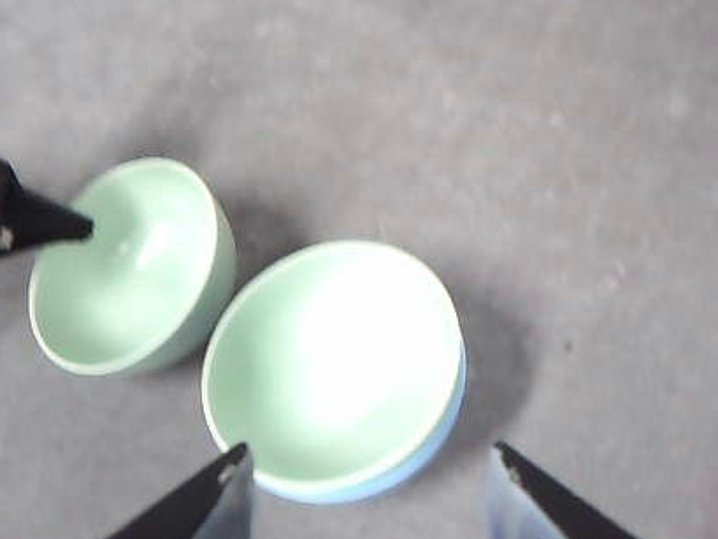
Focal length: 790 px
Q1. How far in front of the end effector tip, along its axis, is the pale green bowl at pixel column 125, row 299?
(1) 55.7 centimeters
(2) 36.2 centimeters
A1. (2)

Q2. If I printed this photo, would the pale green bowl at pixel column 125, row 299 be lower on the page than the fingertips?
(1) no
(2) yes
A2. (1)

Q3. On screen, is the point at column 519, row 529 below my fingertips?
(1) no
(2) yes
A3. (2)

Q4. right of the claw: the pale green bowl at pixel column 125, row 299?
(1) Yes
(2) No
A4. (2)

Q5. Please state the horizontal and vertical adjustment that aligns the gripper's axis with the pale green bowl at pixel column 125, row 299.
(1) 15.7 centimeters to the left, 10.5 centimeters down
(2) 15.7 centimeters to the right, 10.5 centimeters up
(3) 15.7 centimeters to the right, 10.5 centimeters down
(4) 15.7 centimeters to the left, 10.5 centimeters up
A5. (1)

